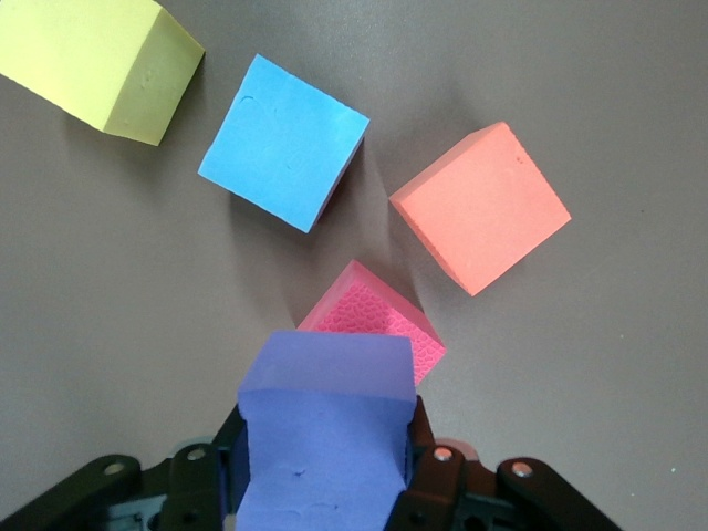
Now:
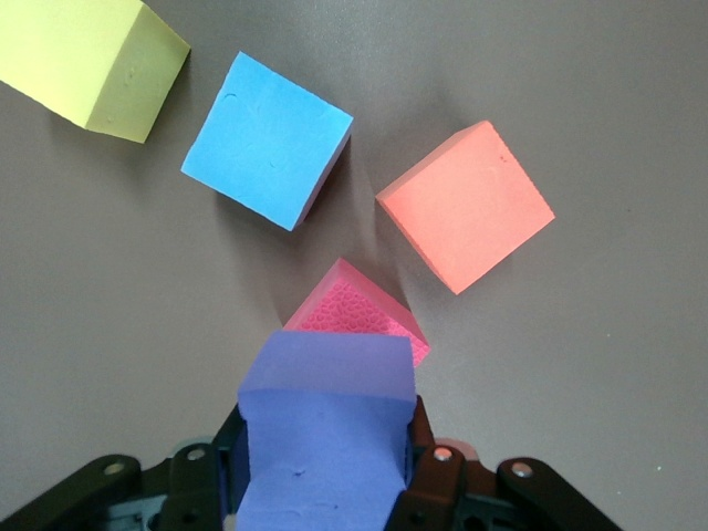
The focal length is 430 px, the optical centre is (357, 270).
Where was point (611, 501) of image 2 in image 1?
[624, 503]
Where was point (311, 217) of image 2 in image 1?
[324, 218]
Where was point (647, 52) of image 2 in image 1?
[662, 52]
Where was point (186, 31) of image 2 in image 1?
[200, 34]
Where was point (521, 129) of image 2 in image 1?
[535, 130]
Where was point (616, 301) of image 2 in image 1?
[630, 302]
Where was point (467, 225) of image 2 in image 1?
[483, 226]
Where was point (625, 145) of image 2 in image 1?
[639, 145]
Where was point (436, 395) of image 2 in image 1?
[449, 396]
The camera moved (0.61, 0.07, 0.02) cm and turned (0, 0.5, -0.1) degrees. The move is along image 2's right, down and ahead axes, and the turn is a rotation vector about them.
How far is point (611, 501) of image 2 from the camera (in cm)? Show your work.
Match in image 1: (624, 503)
Lens distortion: small
Corrected for the turn = (624, 503) rotated by (0, -0.5, 0.1) degrees = (618, 502)
Shift in x = 618 - 611 = 7 px, too small to triangulate
Depth ≈ 30.7 cm
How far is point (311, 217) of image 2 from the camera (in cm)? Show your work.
Match in image 1: (324, 218)
Lens distortion: small
Corrected for the turn = (324, 218) rotated by (0, -0.5, 0.1) degrees = (320, 218)
Shift in x = 320 - 311 = 9 px, too small to triangulate
Depth ≈ 26.4 cm
